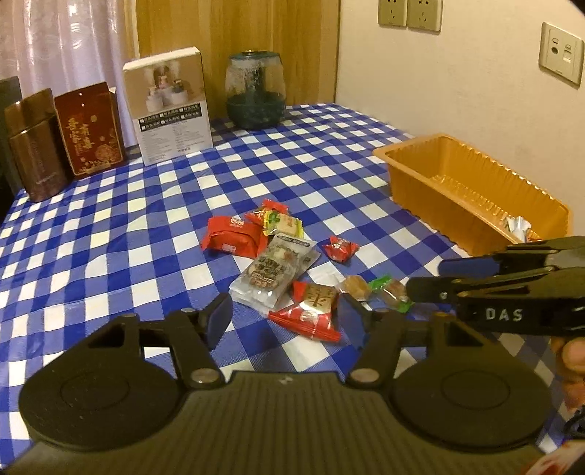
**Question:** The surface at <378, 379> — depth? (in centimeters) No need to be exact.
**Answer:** 6 centimeters

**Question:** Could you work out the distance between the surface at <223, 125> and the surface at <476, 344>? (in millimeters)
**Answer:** 585 millimeters

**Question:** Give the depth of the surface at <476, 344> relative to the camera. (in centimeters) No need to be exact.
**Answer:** 7 centimeters

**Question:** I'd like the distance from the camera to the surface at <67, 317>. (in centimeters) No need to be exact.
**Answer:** 20 centimeters

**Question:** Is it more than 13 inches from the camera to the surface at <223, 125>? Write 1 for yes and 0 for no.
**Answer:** 1

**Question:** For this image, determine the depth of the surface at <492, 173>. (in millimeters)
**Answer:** 334 millimeters

